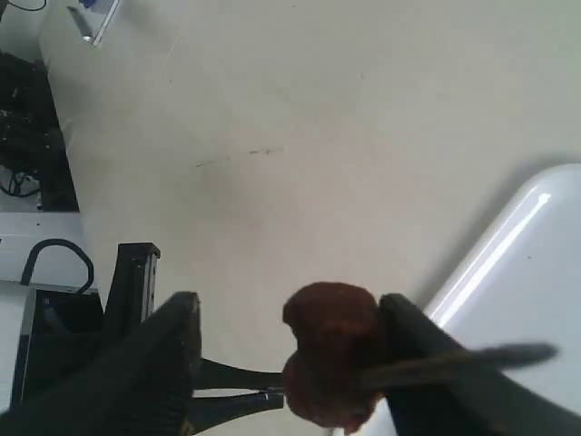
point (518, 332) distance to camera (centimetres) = 25.9
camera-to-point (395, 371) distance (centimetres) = 10.1
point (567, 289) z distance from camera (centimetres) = 24.8
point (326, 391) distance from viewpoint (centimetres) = 11.2
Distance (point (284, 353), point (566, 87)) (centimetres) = 29.1
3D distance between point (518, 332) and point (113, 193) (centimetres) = 69.8
